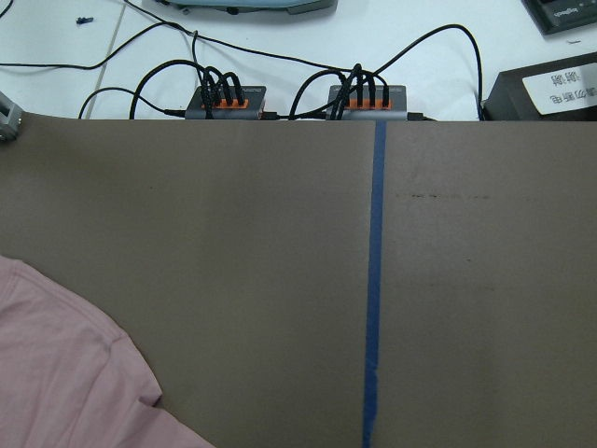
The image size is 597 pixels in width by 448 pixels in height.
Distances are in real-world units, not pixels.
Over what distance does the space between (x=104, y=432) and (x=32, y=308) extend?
0.130 metres

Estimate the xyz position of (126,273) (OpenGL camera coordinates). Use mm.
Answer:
(-154, -46, -384)

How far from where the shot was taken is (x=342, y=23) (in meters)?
0.600

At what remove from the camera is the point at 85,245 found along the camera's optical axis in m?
0.399

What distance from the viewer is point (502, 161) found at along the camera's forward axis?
14.97 inches

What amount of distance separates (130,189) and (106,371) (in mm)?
166

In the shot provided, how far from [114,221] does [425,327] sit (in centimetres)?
29.2

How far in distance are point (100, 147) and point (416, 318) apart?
345mm

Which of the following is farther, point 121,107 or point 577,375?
point 121,107

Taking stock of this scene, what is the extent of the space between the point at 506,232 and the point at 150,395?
31.7 centimetres

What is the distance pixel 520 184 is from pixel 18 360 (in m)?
0.454

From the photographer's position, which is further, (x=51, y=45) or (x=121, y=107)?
(x=51, y=45)

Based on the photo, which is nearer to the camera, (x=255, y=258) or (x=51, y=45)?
(x=255, y=258)

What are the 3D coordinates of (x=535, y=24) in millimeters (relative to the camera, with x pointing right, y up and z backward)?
(306, 257, -557)

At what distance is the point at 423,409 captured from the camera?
315 millimetres

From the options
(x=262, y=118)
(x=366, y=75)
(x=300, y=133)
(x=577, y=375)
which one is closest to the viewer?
(x=577, y=375)

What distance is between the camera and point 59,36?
2.184 feet

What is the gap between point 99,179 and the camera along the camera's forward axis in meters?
0.424

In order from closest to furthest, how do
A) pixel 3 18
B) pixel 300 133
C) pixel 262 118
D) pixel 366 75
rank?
pixel 300 133 → pixel 366 75 → pixel 262 118 → pixel 3 18

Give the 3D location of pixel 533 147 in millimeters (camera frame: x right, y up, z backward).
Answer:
(207, 67, -382)

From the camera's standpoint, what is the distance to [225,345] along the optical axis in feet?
1.147

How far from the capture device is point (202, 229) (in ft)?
1.282

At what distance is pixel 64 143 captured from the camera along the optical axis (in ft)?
1.462
